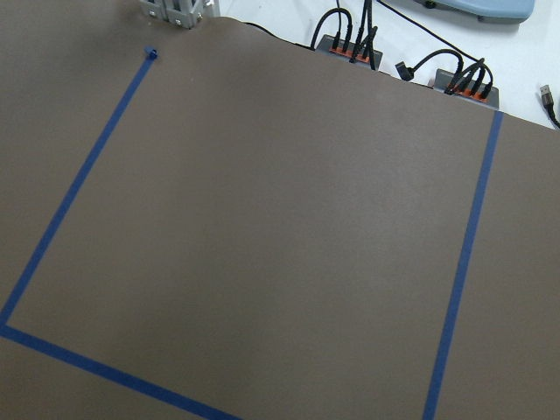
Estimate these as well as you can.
camera-to-point x=263, y=340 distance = 14.8 inches
point x=125, y=314 distance from lens = 14.9 inches
distance from camera to point x=183, y=106 = 17.8 inches
depth of point x=23, y=385 = 14.0 inches
extra depth of point x=396, y=44 over point x=25, y=302 = 8.9 inches
point x=121, y=104 camera distance = 17.7 inches
